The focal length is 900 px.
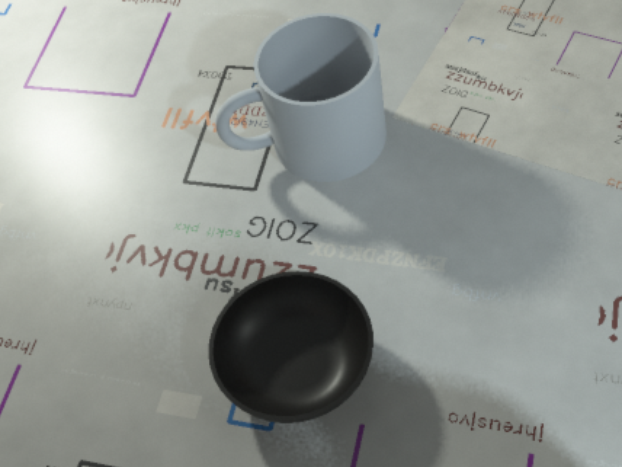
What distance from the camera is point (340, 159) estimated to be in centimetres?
63.4

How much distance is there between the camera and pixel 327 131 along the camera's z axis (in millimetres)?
608

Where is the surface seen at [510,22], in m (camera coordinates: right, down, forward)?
(0.157, -0.165, 0.716)

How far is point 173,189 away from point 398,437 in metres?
0.26

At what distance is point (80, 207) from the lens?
0.67 meters

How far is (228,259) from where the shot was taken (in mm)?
627

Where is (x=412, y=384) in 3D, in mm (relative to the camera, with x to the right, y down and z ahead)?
(63, 94, 556)

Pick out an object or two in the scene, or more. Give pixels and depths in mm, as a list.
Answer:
- mug (316, 74): 678 mm
- bowl (291, 346): 578 mm

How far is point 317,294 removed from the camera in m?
0.58

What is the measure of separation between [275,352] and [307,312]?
34 millimetres

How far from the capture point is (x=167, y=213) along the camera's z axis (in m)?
0.66

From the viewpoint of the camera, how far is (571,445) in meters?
0.52

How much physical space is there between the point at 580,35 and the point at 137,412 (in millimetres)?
434

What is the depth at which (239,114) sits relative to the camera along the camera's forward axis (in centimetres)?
70.3
